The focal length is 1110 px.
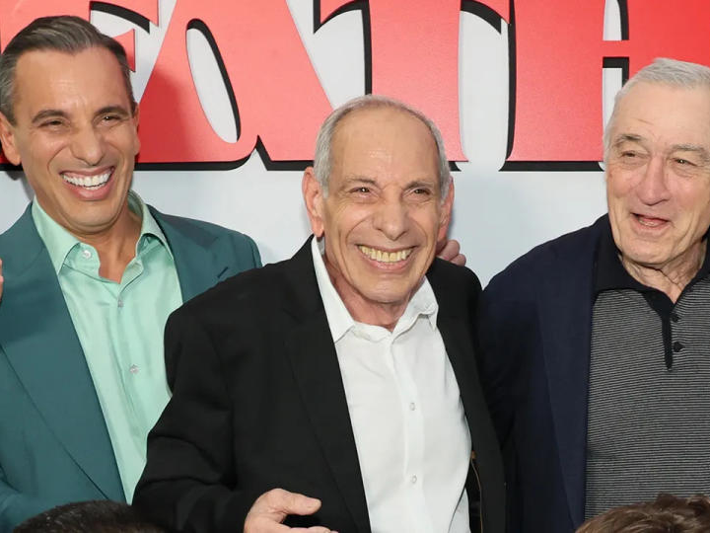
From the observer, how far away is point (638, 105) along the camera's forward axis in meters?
2.54

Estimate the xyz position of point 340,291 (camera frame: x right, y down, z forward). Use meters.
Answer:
(-0.03, 0.06, 2.44)

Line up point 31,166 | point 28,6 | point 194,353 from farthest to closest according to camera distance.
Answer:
point 28,6 → point 31,166 → point 194,353

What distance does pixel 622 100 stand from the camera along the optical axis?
2597 millimetres

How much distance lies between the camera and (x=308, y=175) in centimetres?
245

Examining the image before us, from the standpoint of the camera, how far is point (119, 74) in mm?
2739

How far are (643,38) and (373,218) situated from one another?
1400 mm

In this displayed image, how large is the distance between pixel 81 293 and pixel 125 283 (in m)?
0.11

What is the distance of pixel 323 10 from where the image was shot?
327 centimetres

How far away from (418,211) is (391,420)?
445 millimetres

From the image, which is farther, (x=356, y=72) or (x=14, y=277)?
(x=356, y=72)

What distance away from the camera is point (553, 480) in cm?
249

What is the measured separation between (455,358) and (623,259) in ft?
1.70

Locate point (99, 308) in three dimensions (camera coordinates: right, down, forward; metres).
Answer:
(-0.62, 0.10, 2.71)

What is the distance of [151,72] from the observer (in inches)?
130

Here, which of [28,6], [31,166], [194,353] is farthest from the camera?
[28,6]

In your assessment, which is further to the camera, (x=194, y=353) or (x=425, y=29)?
(x=425, y=29)

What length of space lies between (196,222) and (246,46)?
61 centimetres

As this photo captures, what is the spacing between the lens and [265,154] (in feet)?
10.9

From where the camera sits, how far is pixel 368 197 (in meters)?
2.33

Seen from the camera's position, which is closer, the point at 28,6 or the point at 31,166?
the point at 31,166

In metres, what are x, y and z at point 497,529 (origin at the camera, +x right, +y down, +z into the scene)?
(0.31, 0.57, 2.39)

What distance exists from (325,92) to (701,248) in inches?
47.8
